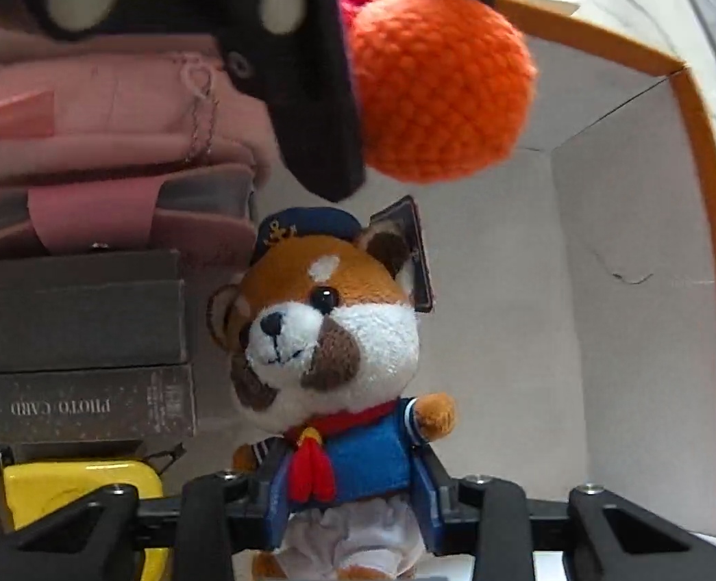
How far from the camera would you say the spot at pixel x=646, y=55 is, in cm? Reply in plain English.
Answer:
Its depth is about 17.2 cm.
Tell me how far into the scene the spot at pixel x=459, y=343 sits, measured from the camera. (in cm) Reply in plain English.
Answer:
The depth is 24.3 cm.
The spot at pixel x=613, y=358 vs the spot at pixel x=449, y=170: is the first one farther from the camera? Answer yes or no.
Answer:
yes
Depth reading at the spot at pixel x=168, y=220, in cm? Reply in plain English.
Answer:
Close to 14.1 cm.
